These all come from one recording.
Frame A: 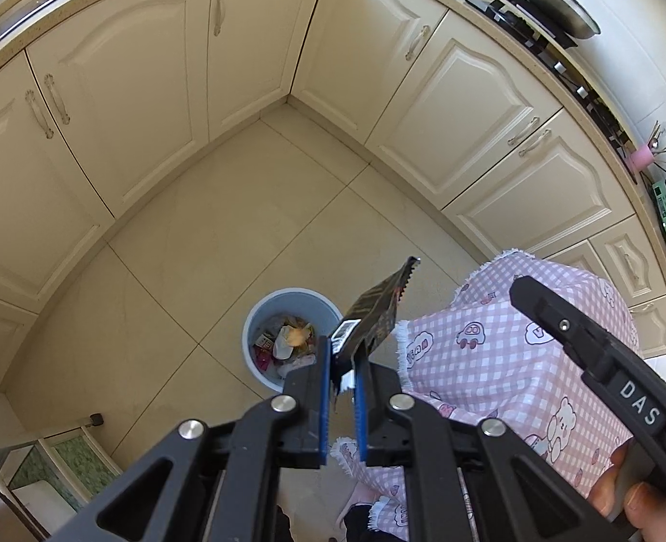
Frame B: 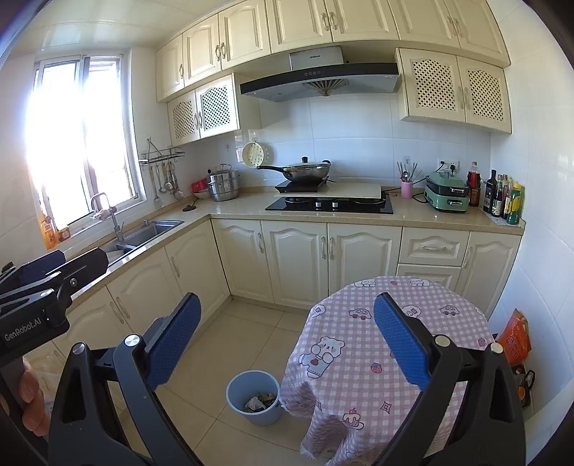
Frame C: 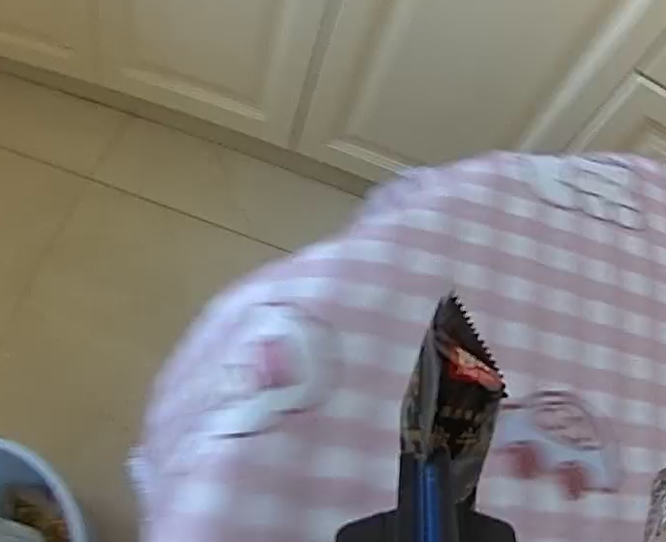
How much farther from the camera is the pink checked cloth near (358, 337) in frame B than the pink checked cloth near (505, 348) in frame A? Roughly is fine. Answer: 0.15 m
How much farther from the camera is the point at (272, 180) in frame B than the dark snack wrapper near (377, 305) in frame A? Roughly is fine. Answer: 1.69 m
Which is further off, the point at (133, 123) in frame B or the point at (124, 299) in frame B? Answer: The point at (133, 123) in frame B
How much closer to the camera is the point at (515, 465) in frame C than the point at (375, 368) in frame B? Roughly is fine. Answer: 0.18 m
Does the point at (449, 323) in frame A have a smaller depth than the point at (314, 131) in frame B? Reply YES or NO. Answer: YES
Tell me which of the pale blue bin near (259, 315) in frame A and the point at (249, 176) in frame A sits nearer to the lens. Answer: The pale blue bin near (259, 315) in frame A
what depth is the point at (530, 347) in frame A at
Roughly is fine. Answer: Roughly 0.33 m
